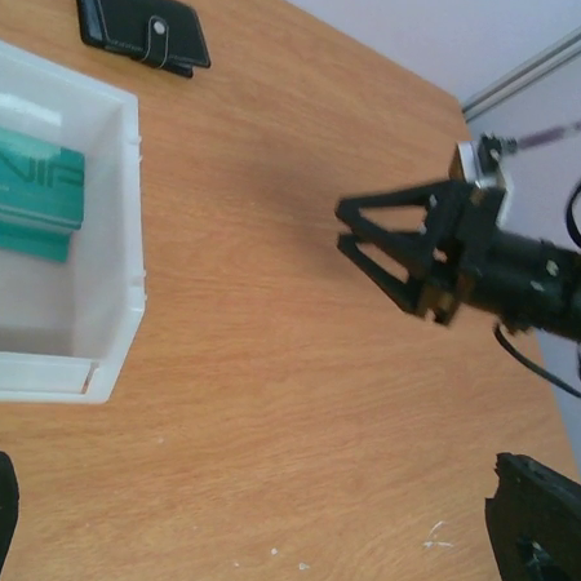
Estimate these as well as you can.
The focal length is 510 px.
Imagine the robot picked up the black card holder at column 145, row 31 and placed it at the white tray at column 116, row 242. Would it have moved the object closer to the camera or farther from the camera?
closer
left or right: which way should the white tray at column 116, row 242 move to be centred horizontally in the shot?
right
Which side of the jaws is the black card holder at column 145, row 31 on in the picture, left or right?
left
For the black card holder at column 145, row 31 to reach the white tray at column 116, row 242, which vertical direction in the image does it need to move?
down
